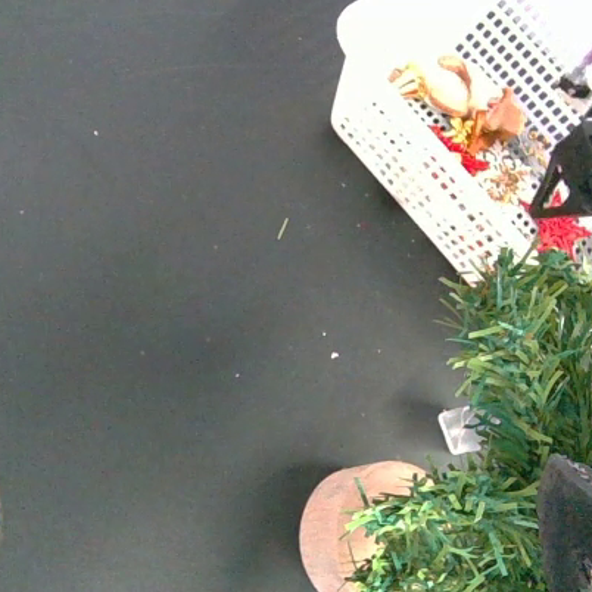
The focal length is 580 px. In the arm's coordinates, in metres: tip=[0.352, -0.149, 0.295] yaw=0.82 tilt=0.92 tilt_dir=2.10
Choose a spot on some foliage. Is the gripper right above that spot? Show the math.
Foliage: at (458, 538)
Spot straight below the gripper: (101, 533)
Error right in the picture ≈ 0.092 m
Error up in the picture ≈ -0.005 m
Picture right, in the arm's axes = (cos(yaw), sin(yaw)) = (cos(0.82), sin(0.82)) = (0.682, 0.731)
Picture up, in the arm's axes = (-sin(yaw), cos(yaw)) = (-0.731, 0.682)
Move = error right × picture right + error up × picture up = 0.092 × (0.682, 0.731) + (-0.005) × (-0.731, 0.682) = (0.066, 0.064) m
New position = tip + move = (0.352, -0.149) + (0.066, 0.064) = (0.418, -0.085) m
Length of the move = √(0.066² + 0.064²) = 0.092 m
Lined up (within 0.02 m)? 0.092 ≥ 0.02, so no
